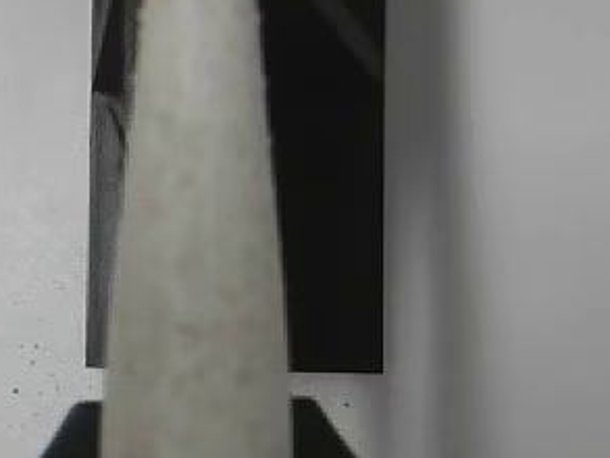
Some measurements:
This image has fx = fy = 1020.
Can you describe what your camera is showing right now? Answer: A long, pale, faintly speckled object that widens toward the bottom is close to my camera, in front of a dark rectangle on a light grey surface.
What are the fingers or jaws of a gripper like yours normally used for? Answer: Grasping and holding objects
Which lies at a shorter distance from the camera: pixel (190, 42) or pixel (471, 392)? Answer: pixel (190, 42)
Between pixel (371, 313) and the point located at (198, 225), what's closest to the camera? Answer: the point located at (198, 225)
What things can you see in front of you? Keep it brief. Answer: A pale speckled object, a dark rectangle, a light grey surface, dark shapes at the bottom edge
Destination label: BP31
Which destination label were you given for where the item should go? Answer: The destination label I was given is BP31.
